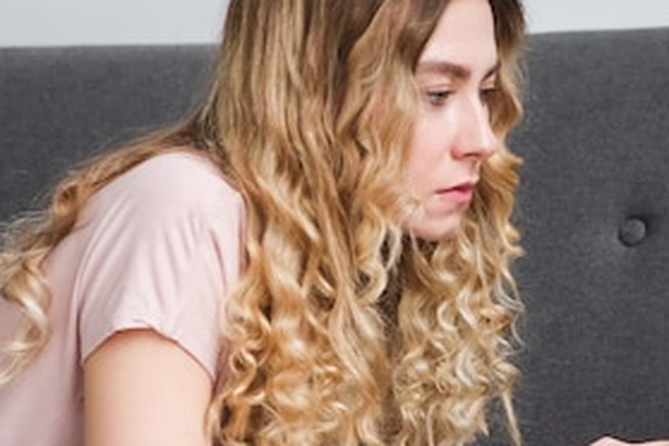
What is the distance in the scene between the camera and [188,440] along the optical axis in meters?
1.59

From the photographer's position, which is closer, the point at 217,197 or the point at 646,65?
the point at 217,197

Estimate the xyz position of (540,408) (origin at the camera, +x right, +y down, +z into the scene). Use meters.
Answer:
(0.21, 0.19, 2.15)

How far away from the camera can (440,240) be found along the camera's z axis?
1.93 metres

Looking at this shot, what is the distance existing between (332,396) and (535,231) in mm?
528

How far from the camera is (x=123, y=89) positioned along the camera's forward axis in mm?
2368

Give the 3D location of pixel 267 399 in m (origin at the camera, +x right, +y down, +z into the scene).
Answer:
(-0.05, 0.14, 1.67)

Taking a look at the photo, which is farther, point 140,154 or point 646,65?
point 646,65

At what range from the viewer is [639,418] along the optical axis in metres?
2.10

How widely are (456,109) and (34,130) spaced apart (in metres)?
0.75

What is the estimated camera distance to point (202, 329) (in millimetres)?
1628

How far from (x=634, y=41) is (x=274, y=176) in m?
0.63

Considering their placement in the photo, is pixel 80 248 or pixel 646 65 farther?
pixel 646 65

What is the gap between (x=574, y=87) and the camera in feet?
7.29

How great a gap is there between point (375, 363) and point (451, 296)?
13 centimetres

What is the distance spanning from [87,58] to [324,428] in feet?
2.71

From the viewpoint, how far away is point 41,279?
5.70ft

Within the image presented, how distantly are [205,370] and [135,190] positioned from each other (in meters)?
0.17

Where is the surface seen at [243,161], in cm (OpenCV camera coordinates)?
(-8, -5, 175)

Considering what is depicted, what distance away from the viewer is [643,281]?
7.02 feet

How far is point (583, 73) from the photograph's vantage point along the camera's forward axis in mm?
2219
